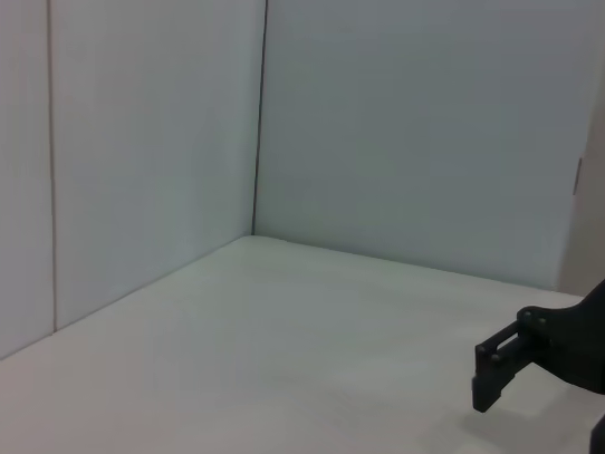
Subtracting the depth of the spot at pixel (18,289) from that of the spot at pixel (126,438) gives -3.1in.
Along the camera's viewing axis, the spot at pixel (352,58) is 32.3in out.
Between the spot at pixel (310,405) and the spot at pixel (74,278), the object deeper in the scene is the spot at pixel (74,278).
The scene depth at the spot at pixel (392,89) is 32.1in.
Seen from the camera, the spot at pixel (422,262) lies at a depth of 33.7in.
